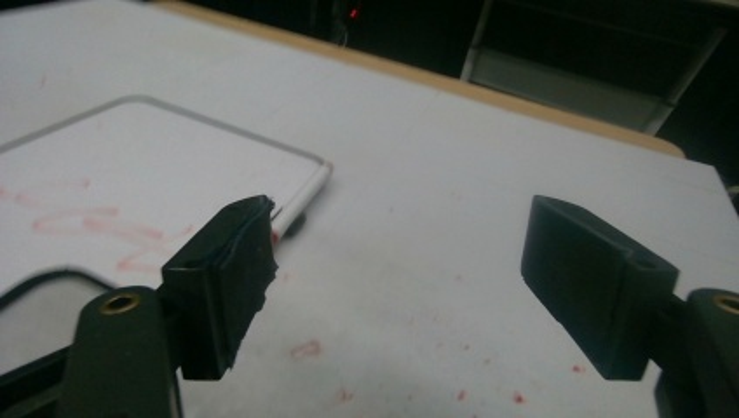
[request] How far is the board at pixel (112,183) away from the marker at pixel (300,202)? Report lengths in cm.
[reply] 11.5cm.
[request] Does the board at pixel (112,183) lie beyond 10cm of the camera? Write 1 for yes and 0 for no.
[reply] 1
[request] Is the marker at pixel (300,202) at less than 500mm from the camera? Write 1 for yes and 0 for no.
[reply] 1
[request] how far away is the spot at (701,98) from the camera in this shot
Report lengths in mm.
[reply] 1269mm.
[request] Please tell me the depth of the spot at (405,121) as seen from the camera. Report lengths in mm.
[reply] 344mm.
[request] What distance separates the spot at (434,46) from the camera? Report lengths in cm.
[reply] 167.3cm.
